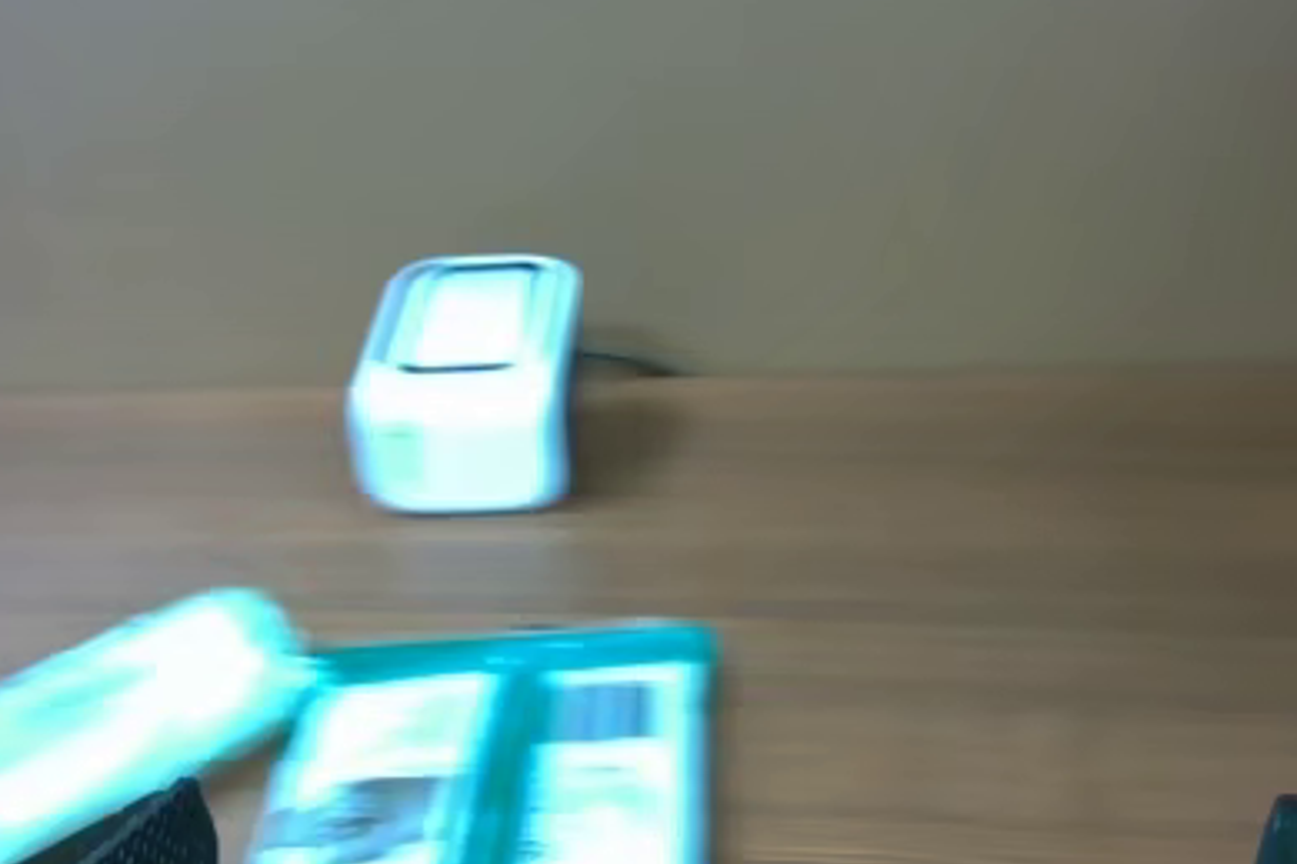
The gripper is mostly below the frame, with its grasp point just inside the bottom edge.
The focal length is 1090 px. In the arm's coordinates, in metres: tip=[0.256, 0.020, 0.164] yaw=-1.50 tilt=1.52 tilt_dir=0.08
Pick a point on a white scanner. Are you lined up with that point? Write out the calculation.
White scanner: pixel (465, 358)
Going straight down, the gripper lands: below the picture
Gap right in the picture ≈ -0.136 m
Gap up in the picture ≈ 0.398 m
Picture right, in the arm's axes = (cos(yaw), sin(yaw)) = (cos(-1.50), sin(-1.50)) = (0.071, -0.997)
Picture up, in the arm's axes = (-sin(yaw), cos(yaw)) = (0.997, 0.071)
Move = gap right * picture right + gap up * picture up = -0.136 * (0.071, -0.997) + 0.398 * (0.997, 0.071) = (0.387, 0.164) m
New position = tip + move = (0.256, 0.020) + (0.387, 0.164) = (0.643, 0.184) m
Length of the move = sqrt(0.387^2 + 0.164^2) = 0.420 m
Lined up (within 0.02 m)? 0.420 >= 0.02, so no
